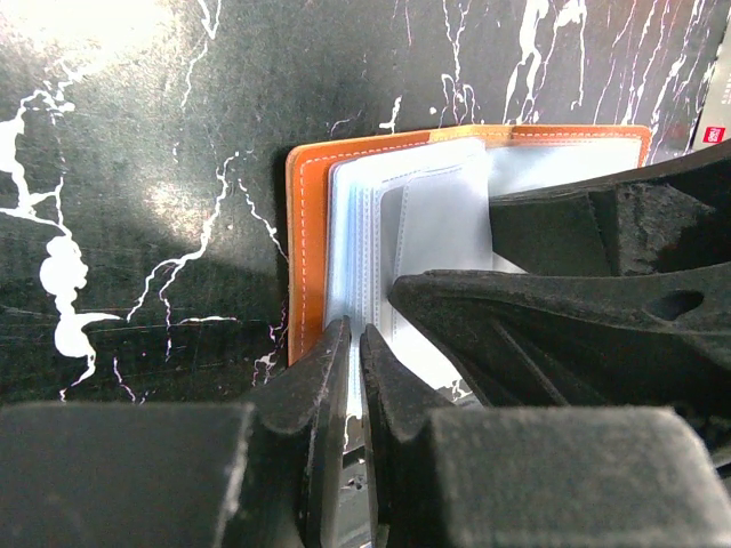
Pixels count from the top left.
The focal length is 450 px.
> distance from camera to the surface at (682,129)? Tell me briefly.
Roughly 350 mm.
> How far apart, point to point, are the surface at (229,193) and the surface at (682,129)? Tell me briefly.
Estimated: 385 mm.
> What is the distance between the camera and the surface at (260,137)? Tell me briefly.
Around 115 mm.
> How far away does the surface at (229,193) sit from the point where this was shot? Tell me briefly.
Close to 114 mm.
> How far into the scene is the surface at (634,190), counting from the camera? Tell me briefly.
Somewhere near 136 mm.
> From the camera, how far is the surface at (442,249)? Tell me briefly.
The surface at (442,249) sits about 158 mm away.
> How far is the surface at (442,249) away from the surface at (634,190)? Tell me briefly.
Somewhere around 62 mm.
